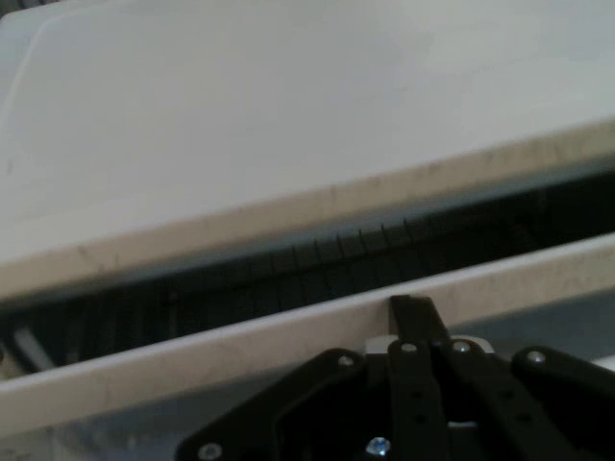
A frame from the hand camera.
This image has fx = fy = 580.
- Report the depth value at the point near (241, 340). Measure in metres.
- It's roughly 0.187 m from the lens.
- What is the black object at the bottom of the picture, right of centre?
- A robot gripper
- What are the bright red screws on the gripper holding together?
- The screws are silver, not red.
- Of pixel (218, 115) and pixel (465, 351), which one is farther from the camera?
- Pixel (218, 115) is the more distant one.
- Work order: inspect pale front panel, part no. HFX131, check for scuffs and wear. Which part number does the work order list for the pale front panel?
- The work order lists part number HFX131.
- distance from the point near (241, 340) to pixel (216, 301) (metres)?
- 0.361 m or so.
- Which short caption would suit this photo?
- A black robot gripper in front of a pale, partly open compartment with a dark interior.
